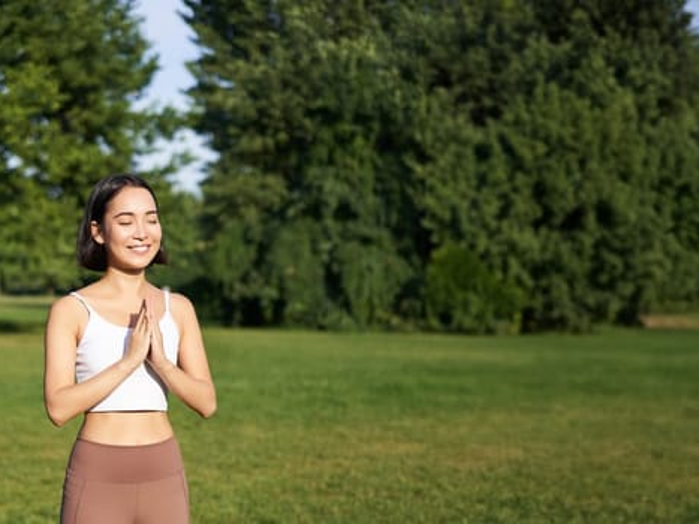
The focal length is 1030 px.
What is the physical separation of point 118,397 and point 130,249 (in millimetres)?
476

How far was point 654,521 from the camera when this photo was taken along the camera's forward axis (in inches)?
313

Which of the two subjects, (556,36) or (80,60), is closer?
(80,60)

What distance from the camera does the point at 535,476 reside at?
31.9 feet

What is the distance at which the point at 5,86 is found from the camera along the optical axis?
3080cm

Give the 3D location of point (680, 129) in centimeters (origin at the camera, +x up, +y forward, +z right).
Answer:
(491, 3886, 1222)

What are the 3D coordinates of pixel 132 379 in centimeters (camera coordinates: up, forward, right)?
(-37, 321, -69)

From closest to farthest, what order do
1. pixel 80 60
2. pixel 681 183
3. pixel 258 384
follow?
pixel 258 384
pixel 80 60
pixel 681 183

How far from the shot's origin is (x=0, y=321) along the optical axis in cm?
3912

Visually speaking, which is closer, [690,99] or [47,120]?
[47,120]

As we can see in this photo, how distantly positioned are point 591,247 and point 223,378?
62.8 ft

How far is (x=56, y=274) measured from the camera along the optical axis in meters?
31.4

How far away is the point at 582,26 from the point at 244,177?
14.0 meters

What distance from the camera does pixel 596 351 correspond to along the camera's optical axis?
89.4ft

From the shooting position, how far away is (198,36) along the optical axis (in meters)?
41.0

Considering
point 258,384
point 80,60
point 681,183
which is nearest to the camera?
point 258,384

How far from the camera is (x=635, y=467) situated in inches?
406

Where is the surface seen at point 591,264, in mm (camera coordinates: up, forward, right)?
(-76, 35376, 8199)

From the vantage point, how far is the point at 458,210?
34.7 meters

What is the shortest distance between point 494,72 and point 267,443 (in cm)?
2911

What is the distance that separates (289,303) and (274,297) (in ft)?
2.54

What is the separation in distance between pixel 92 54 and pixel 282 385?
64.9 feet
